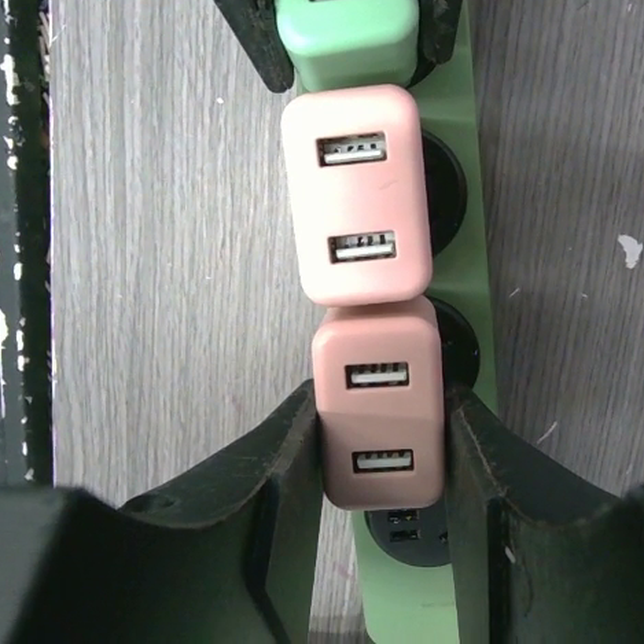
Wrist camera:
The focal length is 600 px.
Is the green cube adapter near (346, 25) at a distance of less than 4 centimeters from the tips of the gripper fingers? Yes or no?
No
